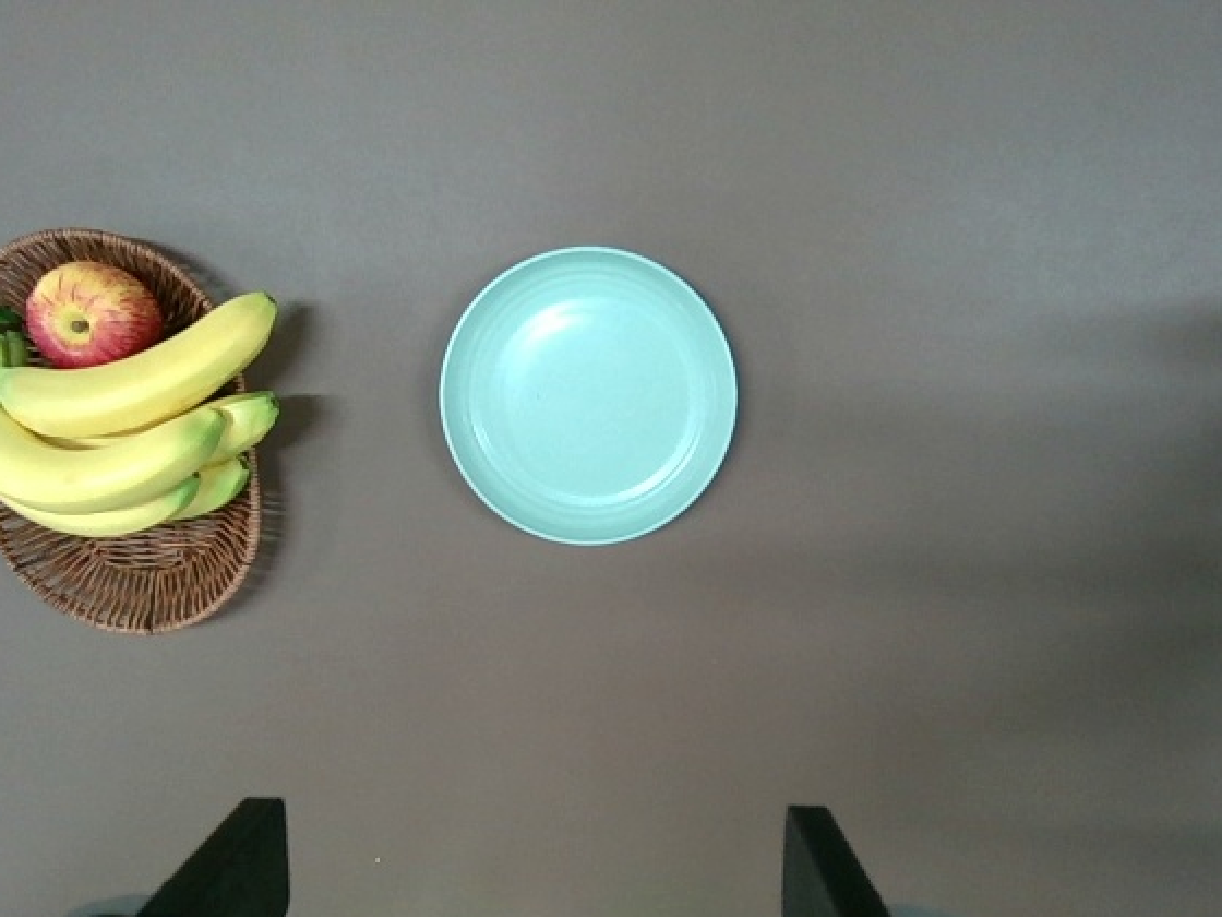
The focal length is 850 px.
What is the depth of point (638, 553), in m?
0.62
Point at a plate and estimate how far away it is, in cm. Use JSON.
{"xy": [590, 383], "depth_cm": 58.4}
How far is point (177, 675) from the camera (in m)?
0.66
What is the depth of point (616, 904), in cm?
69.6
